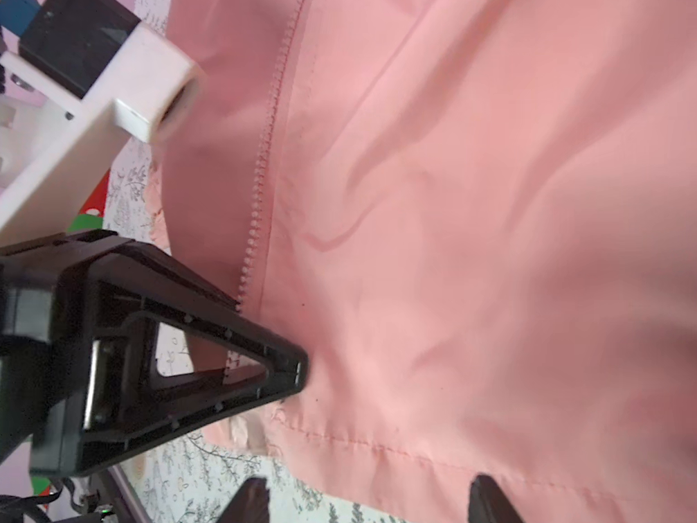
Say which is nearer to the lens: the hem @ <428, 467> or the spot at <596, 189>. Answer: The spot at <596, 189>, it seems.
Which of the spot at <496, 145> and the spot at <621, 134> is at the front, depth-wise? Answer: That's the spot at <621, 134>.
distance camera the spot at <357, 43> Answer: About 6.7 inches from the camera.
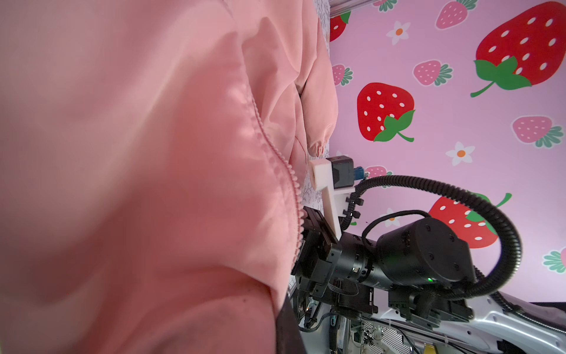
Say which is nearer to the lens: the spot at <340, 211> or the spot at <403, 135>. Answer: The spot at <340, 211>, it seems.
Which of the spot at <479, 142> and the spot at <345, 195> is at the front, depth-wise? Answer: That's the spot at <345, 195>.
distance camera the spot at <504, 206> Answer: About 21.2 inches from the camera.
